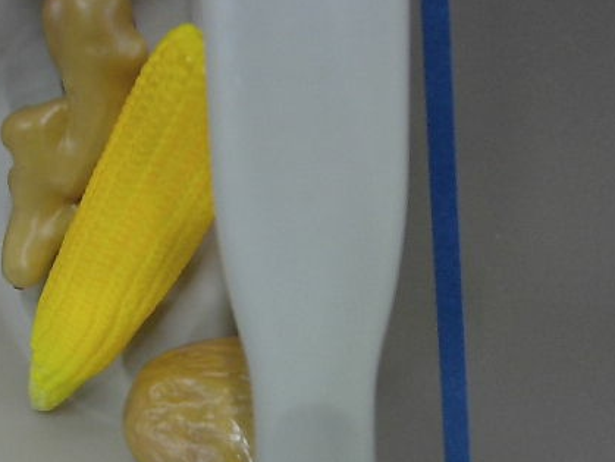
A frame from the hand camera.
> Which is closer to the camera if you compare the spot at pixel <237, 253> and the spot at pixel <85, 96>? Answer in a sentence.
Between the spot at pixel <237, 253> and the spot at pixel <85, 96>, the one that comes first in depth is the spot at pixel <237, 253>.
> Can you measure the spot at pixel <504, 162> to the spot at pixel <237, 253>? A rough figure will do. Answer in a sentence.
In the real scene, the spot at pixel <504, 162> and the spot at pixel <237, 253> are separated by 173 millimeters, point to point.
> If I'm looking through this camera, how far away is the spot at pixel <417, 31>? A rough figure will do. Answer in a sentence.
From the viewpoint of this photo, the spot at pixel <417, 31> is 260 millimeters away.
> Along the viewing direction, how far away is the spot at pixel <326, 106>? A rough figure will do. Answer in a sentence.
Judging by eye, the spot at pixel <326, 106> is 109 millimeters from the camera.
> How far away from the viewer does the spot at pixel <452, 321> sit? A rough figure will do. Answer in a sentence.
Along the camera's viewing axis, the spot at pixel <452, 321> is 276 millimeters out.
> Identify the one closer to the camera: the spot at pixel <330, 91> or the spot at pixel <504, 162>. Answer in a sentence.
Comparing the spot at pixel <330, 91> with the spot at pixel <504, 162>, the nearer to the camera is the spot at pixel <330, 91>.
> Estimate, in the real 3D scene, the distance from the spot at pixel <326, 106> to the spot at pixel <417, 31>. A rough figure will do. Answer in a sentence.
The real-world distance between the spot at pixel <326, 106> and the spot at pixel <417, 31> is approximately 166 millimeters.
